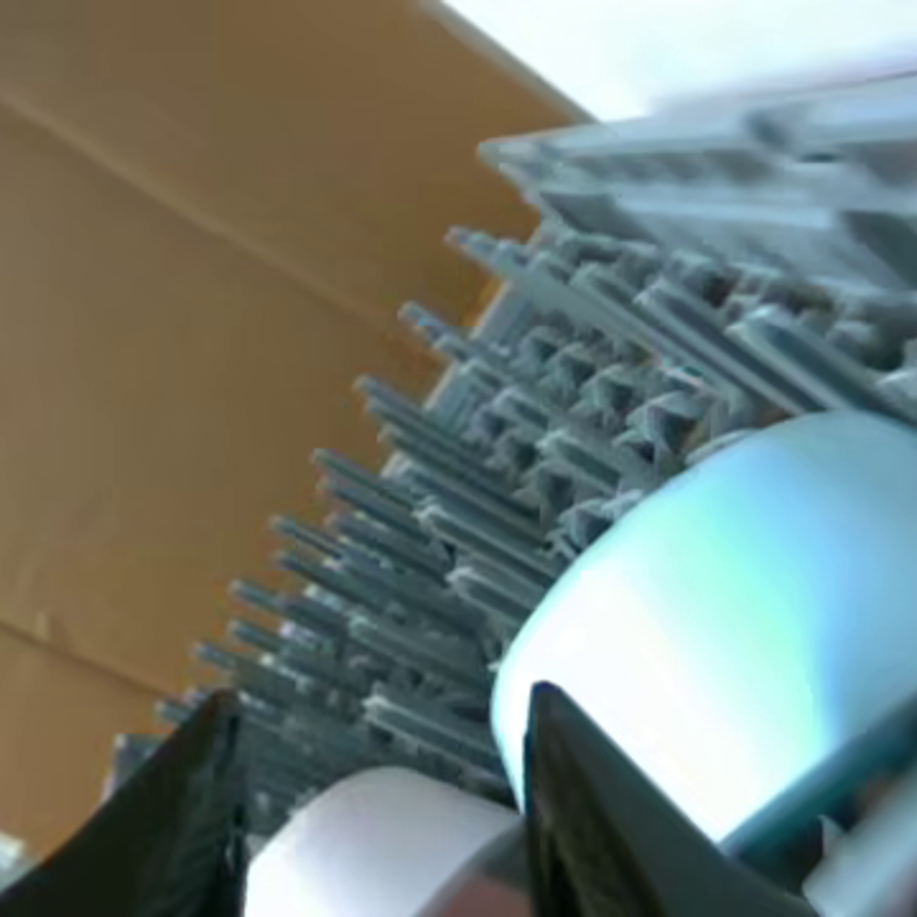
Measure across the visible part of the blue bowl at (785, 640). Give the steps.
True size ≈ 5.1 cm
Edge pixels: (675, 481), (890, 753)
Apparent size = sqrt((890 - 675)^2 + (753 - 481)^2) = 347 px
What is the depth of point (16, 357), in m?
0.647
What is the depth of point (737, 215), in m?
0.301
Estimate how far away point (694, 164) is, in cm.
30.9
